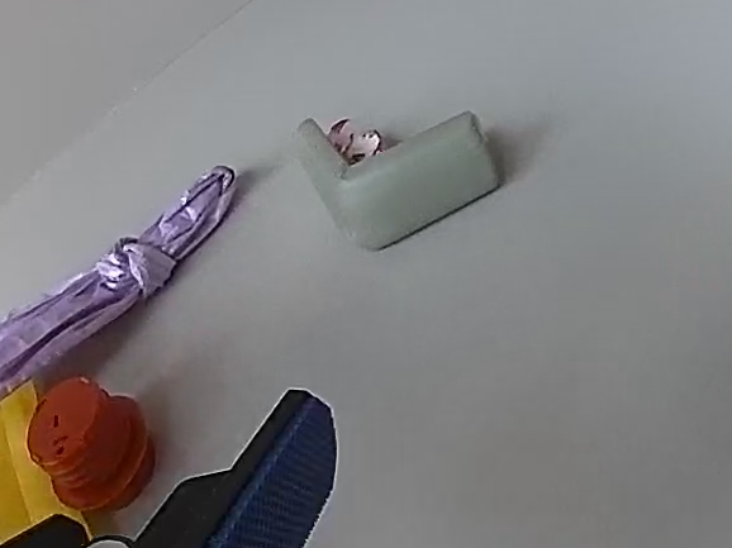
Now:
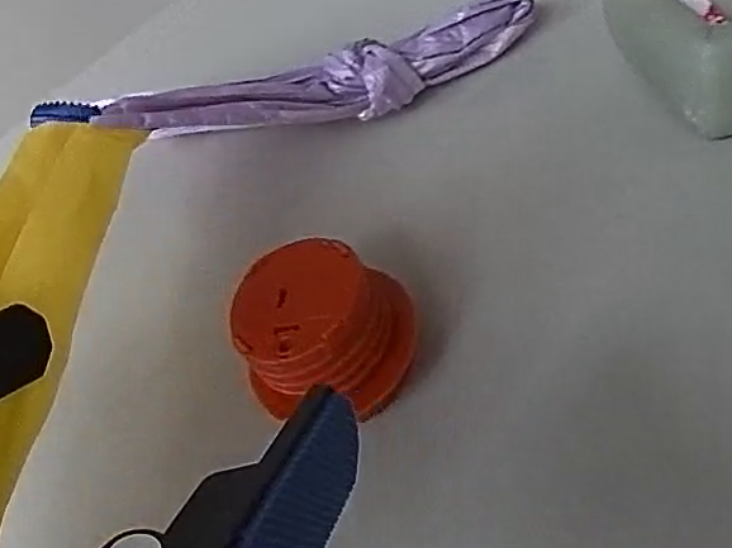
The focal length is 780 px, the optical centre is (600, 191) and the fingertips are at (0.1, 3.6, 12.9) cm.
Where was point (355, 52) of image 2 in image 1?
[117, 252]
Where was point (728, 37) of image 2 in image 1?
[361, 173]
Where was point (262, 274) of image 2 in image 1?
[45, 406]
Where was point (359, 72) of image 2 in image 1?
[126, 268]
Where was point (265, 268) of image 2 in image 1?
[46, 403]
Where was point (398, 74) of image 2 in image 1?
[153, 260]
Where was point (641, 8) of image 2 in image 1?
[314, 158]
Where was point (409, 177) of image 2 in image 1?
[164, 332]
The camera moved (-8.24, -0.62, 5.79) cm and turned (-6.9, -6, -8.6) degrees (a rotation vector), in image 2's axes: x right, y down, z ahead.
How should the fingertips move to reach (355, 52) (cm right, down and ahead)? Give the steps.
Match in image 1: (117, 252)
Lens distortion: too large to triangulate
Depth by eye ≈ 23.9 cm
Right of the camera ≈ -7.9 cm
Down from the camera ≈ -4.5 cm
Offset = (right, down, depth) − fingertips = (-7.9, -4.5, 23.9) − (0.1, 3.6, 12.9) = (-8.0, -8.1, 11.0) cm
If I closed now, would that point be between the fingertips? no
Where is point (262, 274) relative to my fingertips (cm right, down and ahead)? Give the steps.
Match in image 1: (45, 406)
Lens distortion: too large to triangulate
Depth by eye ≈ 16.8 cm
Right of the camera ≈ -7.8 cm
Down from the camera ≈ 1.9 cm
Offset = (right, down, depth) − fingertips = (-7.8, 1.9, 16.8) − (0.1, 3.6, 12.9) = (-7.9, -1.7, 3.9) cm
If I closed now, would that point be between the fingertips? no
